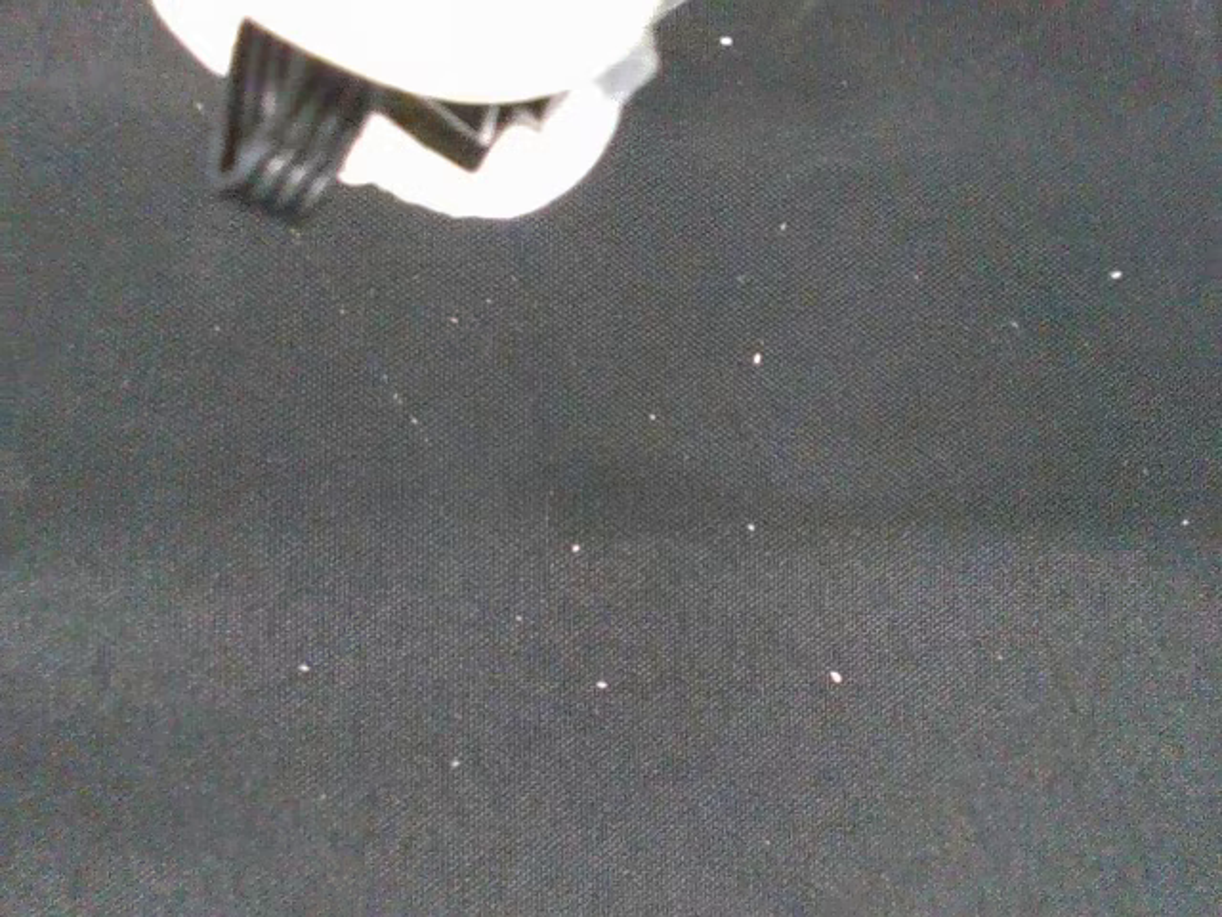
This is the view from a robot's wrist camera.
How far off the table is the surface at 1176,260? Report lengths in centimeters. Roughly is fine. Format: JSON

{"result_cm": 0}

